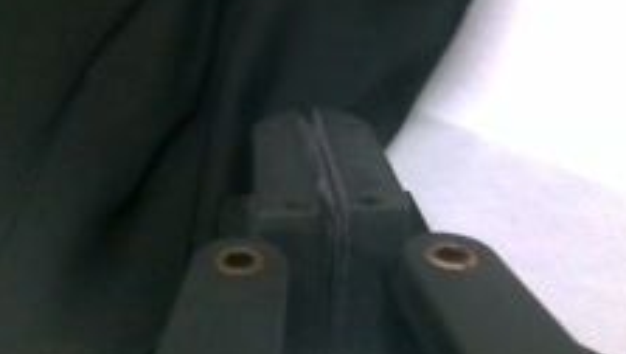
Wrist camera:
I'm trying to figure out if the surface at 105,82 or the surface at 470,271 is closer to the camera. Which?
surface at 470,271
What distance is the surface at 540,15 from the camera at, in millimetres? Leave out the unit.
122
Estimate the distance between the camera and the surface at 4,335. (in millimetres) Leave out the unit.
96
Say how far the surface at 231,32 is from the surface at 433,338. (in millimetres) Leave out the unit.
69
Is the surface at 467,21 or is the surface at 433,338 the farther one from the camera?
surface at 467,21
